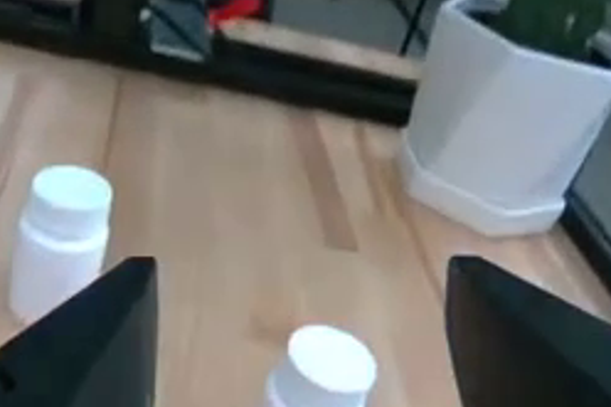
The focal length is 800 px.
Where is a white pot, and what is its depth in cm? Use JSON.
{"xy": [513, 104], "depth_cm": 52.4}
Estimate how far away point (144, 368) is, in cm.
9.1
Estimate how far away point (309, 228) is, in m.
0.519
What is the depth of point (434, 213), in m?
0.581
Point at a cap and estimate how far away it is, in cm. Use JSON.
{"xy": [70, 191], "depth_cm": 35.7}
